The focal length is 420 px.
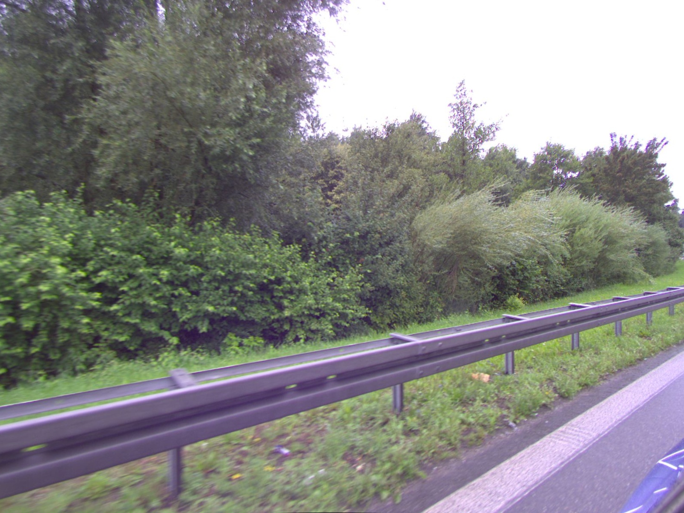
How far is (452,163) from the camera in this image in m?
19.0

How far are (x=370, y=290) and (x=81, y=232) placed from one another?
249 inches

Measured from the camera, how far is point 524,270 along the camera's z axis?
51.9 ft

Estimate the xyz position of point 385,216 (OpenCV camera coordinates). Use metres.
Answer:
(1.03, -0.93, 10.11)

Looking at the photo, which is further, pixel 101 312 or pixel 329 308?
pixel 329 308

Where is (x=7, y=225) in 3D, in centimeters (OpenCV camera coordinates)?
(-467, -42, 579)

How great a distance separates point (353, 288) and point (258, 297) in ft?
8.84

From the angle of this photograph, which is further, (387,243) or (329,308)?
(387,243)

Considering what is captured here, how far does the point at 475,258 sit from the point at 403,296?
300 cm

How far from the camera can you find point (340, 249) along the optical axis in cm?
1027

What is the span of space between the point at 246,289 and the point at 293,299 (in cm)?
137

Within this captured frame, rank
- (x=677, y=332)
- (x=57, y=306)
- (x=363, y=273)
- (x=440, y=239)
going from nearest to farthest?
(x=57, y=306) < (x=677, y=332) < (x=440, y=239) < (x=363, y=273)

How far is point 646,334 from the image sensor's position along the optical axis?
307 inches

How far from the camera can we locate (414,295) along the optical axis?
11890mm

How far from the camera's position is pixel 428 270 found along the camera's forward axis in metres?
12.4

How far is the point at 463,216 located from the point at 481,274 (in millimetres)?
3176

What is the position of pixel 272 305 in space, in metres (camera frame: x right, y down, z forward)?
(-1.42, 0.96, 8.59)

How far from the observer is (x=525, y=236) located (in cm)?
1286

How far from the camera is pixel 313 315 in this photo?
9.42 meters

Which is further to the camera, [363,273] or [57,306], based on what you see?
[363,273]

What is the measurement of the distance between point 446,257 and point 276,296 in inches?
271

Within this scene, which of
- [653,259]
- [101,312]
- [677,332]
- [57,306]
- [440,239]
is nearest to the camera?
[57,306]

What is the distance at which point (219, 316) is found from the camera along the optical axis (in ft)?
26.2
